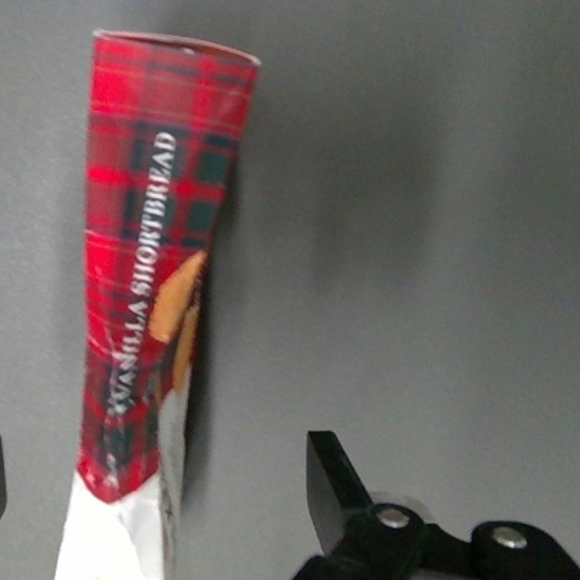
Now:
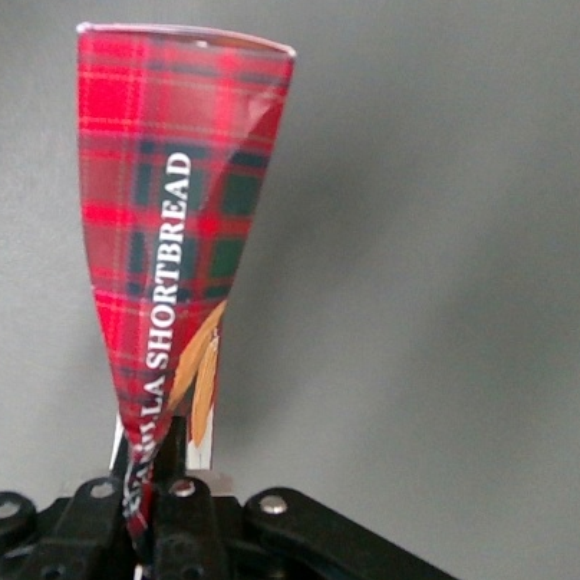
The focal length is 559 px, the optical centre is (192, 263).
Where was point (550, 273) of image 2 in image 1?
out of view
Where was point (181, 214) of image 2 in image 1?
moved
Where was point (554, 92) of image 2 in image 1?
out of view
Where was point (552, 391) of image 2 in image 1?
out of view
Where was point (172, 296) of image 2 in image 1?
moved
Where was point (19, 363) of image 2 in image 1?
[37, 344]
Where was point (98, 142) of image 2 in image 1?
moved
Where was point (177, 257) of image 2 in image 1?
moved
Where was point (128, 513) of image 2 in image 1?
on the gripper
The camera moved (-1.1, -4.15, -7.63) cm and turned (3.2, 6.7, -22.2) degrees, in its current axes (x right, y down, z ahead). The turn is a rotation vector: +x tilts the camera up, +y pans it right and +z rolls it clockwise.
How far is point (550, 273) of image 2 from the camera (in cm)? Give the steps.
Same point in image 1: out of view, so can't triangulate
Estimated depth ≈ 32.1 cm
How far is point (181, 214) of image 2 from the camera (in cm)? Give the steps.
Same point in image 1: it moved, so can't triangulate
Estimated depth ≈ 10.4 cm
